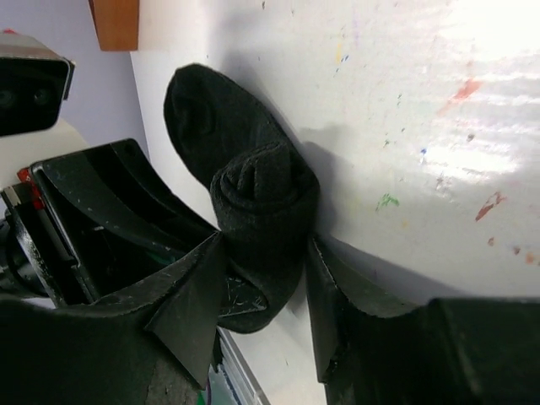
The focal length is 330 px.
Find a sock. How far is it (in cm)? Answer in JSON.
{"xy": [229, 141], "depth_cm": 18.6}
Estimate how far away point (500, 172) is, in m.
0.072
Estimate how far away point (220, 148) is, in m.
0.193
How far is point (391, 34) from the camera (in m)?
0.089
